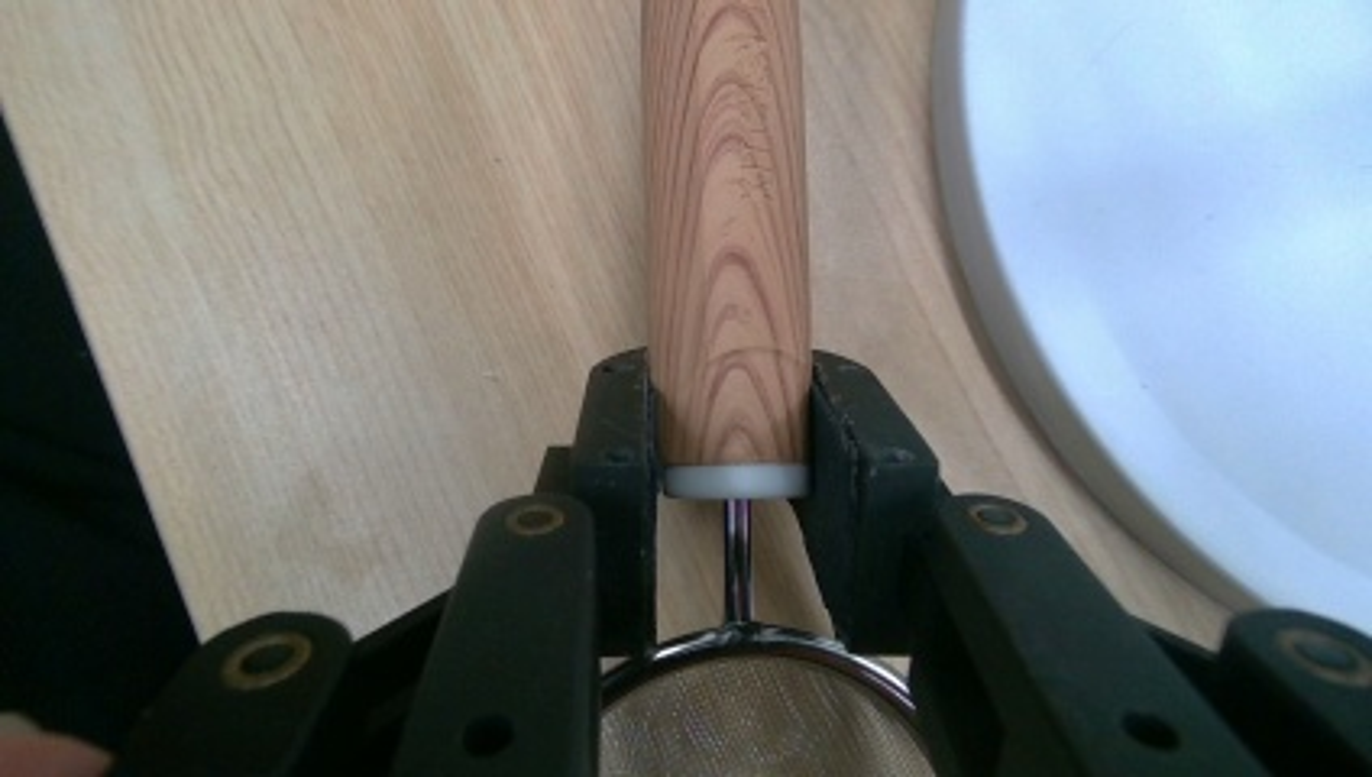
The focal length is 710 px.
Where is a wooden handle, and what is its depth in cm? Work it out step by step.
Location: (723, 43)
Opposite edges: (647, 250), (805, 247)
Size in the image = sqrt((805 - 647)^2 + (250 - 247)^2) = 158 px
Physical size ≈ 2.1 cm
Depth = focal length * physical size / size in the image = 710 * 2.1 / 158 = 9.4 cm
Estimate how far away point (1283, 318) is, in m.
0.111
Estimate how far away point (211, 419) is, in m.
0.122
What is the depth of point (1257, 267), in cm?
11.2
